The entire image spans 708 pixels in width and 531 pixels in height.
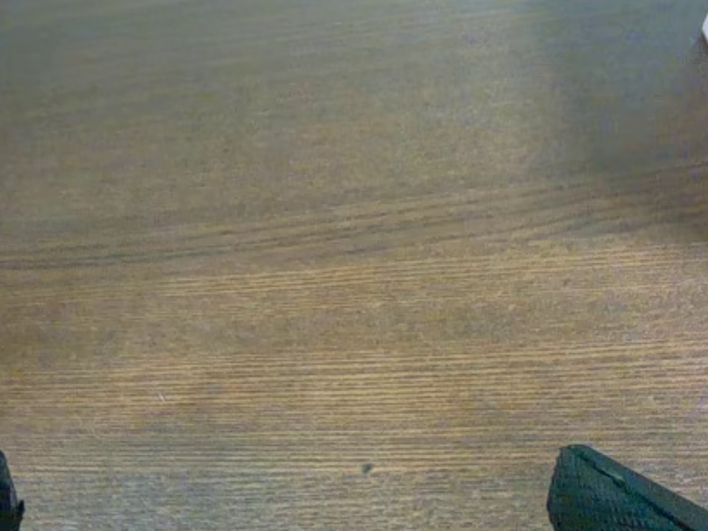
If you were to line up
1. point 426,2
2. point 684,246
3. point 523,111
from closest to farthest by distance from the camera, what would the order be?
point 684,246
point 523,111
point 426,2

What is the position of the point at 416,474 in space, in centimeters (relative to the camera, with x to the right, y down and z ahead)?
(2.2, 7.5, 20.4)

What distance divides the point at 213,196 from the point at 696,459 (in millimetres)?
239

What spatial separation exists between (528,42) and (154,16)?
27.7cm

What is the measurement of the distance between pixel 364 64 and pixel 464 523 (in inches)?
10.69

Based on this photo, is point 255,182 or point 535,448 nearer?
point 535,448

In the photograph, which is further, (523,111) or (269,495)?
(523,111)

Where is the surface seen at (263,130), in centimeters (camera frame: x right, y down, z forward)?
(-5.4, -7.9, 32.9)

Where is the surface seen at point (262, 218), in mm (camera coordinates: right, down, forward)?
(-48, -24, 286)

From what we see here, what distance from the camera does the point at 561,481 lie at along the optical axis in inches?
3.82

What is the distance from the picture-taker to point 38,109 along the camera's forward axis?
0.37 meters

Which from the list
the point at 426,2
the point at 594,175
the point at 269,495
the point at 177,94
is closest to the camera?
the point at 269,495

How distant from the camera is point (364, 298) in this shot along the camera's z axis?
0.827 feet

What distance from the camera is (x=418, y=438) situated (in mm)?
212

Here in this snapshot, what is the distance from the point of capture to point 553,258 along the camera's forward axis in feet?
0.84

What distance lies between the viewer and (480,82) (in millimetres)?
337

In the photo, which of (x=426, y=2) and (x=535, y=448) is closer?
(x=535, y=448)

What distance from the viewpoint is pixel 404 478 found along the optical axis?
0.669 ft

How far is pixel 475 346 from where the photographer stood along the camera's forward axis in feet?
0.77

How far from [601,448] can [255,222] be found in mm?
180

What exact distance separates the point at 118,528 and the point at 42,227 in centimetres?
17.9

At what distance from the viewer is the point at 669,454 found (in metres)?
0.20

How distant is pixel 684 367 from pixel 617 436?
4.0 cm
